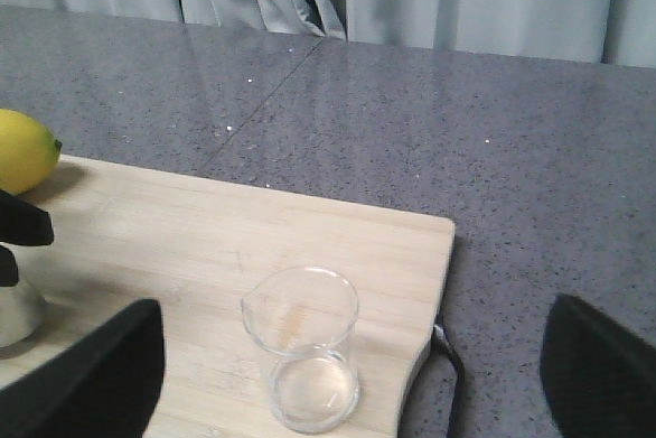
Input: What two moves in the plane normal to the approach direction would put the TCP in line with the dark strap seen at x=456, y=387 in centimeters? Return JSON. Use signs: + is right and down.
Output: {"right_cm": 4.7, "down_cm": 11.6}
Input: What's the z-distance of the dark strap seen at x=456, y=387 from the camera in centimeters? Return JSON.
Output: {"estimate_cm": 27.1}
